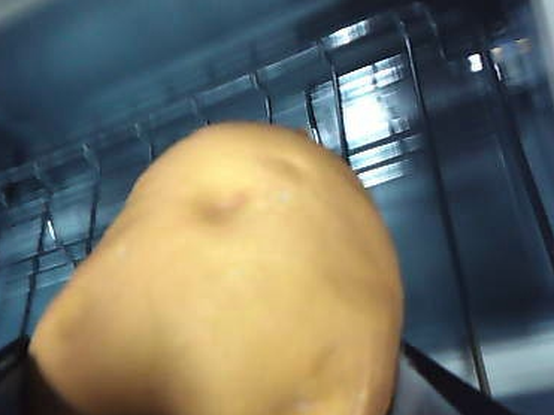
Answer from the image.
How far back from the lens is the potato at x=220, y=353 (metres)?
0.094 m.
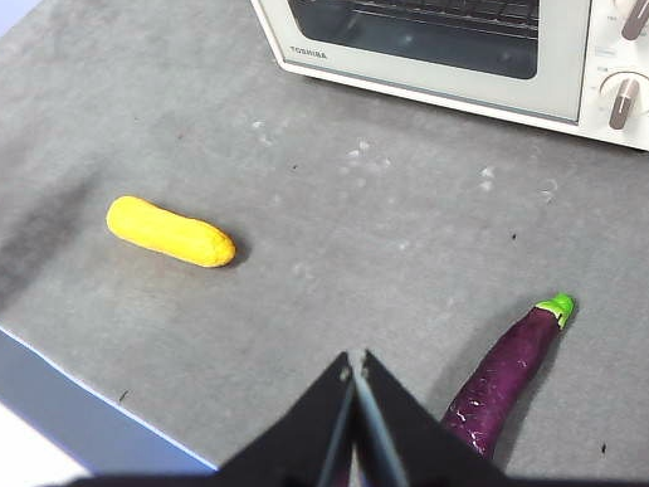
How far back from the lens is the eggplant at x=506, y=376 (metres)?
0.345 m.
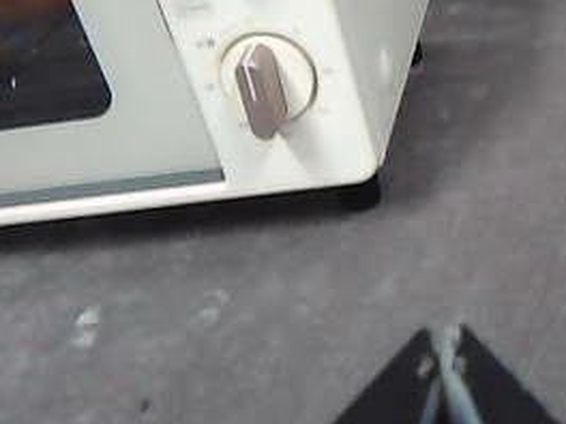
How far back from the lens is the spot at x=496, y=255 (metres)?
0.365 m.
